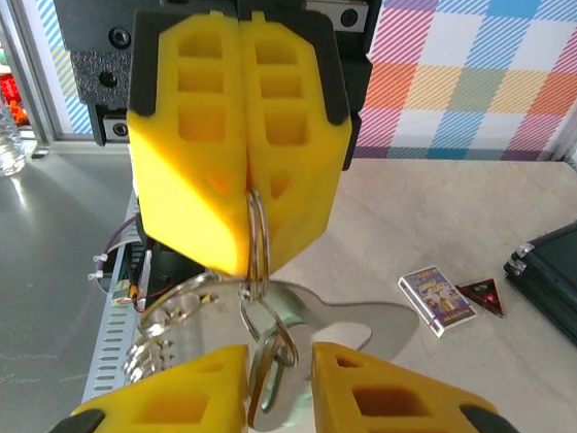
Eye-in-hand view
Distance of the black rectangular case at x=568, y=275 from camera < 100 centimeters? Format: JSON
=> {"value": true}
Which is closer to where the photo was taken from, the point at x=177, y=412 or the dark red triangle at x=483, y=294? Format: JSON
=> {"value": "point at x=177, y=412"}
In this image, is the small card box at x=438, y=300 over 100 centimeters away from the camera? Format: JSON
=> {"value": false}
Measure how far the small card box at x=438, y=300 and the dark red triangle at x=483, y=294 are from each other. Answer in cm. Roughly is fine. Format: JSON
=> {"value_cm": 8}
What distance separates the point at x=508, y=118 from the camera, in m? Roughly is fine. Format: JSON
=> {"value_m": 0.82}
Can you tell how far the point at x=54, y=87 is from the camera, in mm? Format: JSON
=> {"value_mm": 654}
